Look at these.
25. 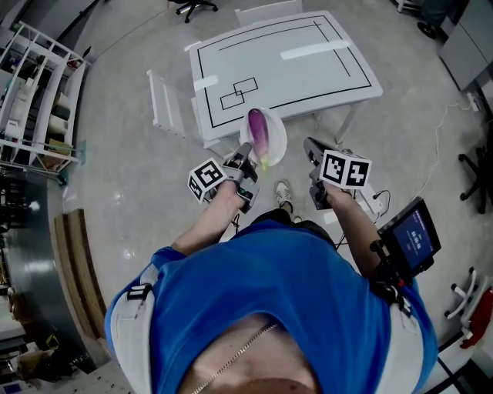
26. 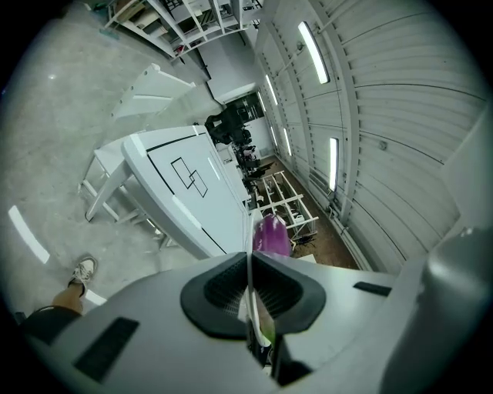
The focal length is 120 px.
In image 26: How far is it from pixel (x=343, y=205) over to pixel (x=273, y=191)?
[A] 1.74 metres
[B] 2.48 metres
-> B
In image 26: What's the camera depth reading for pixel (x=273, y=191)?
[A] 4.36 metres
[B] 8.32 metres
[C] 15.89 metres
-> A
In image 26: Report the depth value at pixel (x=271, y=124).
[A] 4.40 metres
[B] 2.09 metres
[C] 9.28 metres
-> A
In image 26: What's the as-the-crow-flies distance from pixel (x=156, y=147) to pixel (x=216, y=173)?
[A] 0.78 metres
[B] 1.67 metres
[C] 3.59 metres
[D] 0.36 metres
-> D
